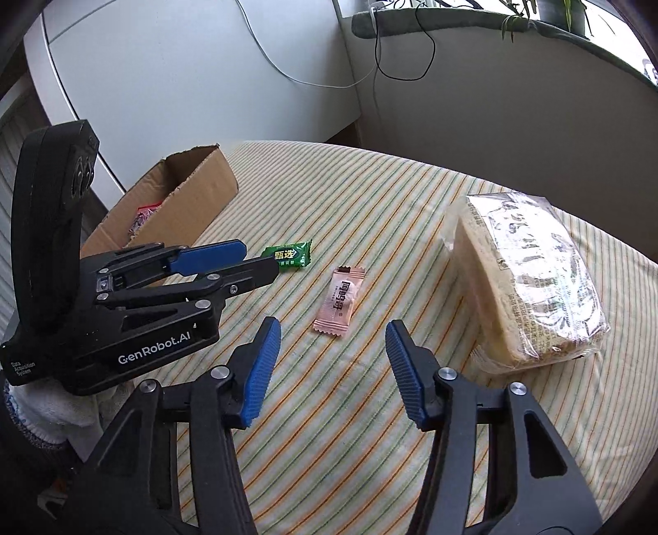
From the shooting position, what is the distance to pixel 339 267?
0.586 ft

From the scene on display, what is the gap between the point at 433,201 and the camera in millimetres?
199

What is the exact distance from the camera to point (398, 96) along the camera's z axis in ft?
1.726

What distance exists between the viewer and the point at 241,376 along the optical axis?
0.074 m

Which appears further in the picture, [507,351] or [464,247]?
[464,247]

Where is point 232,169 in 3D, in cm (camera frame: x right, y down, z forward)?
(-14.3, -13.4, 33.8)

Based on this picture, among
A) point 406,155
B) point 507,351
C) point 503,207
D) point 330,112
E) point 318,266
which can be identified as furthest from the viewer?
point 406,155

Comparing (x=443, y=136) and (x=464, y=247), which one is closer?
(x=464, y=247)

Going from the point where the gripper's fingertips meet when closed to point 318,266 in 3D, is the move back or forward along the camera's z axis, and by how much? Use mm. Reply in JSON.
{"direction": "forward", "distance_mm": 58}

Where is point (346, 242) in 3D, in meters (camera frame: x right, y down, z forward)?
(0.013, -0.014, 0.195)

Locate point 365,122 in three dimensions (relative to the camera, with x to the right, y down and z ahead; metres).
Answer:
(0.103, -0.402, 0.659)

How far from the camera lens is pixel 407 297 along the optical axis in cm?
15.4

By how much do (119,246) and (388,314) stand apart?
0.374 m

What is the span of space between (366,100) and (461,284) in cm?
63.9

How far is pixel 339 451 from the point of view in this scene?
105mm

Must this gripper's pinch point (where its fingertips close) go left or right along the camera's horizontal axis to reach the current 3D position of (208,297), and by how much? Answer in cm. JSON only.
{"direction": "left", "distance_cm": 6.0}

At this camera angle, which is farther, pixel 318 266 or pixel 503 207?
pixel 318 266

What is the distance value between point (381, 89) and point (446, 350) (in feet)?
2.115

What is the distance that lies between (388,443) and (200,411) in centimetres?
9.7

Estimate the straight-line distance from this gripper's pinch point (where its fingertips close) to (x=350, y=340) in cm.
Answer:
2.3

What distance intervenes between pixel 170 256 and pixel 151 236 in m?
0.074

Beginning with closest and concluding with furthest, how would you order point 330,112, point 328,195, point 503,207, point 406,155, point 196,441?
point 196,441 < point 503,207 < point 328,195 < point 330,112 < point 406,155

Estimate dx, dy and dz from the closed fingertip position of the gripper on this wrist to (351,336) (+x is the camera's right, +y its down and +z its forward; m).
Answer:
(0.012, 0.009, 0.019)

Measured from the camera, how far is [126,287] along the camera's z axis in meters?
0.125

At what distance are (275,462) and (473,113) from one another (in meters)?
0.654

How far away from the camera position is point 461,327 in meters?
0.132

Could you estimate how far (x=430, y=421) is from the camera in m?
0.061
